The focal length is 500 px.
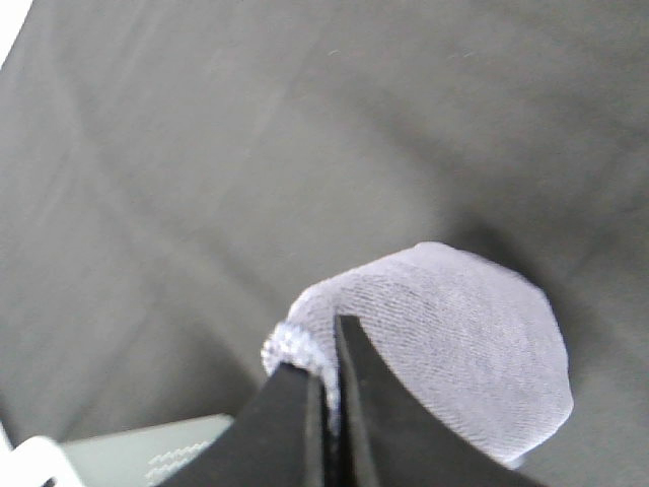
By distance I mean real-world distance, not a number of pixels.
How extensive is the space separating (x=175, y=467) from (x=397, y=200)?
0.281 meters

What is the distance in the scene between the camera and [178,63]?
0.624m

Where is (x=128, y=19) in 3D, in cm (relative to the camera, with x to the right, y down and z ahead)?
(-26.7, -27.7, 69.4)

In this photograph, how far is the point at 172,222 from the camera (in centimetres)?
58.9

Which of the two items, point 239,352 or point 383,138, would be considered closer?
point 383,138

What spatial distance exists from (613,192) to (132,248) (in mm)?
517

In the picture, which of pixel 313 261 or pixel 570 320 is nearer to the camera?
pixel 570 320

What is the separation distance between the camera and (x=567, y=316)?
356 millimetres

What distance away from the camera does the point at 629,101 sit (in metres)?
0.353

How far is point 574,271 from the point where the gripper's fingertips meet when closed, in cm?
29.7

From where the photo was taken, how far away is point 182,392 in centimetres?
54.3

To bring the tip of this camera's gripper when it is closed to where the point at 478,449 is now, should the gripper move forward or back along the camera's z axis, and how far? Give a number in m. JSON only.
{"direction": "back", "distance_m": 0.055}

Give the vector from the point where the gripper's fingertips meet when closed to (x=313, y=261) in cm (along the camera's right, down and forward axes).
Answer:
(-0.8, 0.6, 35.6)

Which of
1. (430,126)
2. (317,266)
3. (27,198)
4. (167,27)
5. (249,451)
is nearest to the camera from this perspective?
(249,451)

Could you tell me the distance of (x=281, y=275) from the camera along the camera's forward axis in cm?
49.4

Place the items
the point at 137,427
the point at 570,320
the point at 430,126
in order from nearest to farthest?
the point at 570,320 → the point at 430,126 → the point at 137,427

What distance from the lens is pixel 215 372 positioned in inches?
20.53

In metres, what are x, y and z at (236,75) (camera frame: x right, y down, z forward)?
(-0.097, -0.165, 0.569)

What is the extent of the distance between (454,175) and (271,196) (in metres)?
0.192

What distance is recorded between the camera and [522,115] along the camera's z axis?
0.392m

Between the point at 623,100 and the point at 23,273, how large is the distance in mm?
775

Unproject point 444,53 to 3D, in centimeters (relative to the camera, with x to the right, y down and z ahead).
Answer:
(10.6, -14.5, 43.5)

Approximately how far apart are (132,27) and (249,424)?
723 mm

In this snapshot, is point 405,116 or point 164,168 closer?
point 405,116

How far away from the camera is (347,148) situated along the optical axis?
0.475 m

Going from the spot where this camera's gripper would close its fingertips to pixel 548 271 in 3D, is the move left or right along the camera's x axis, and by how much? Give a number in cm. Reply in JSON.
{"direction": "right", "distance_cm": 16.4}

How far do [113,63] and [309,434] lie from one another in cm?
73.5
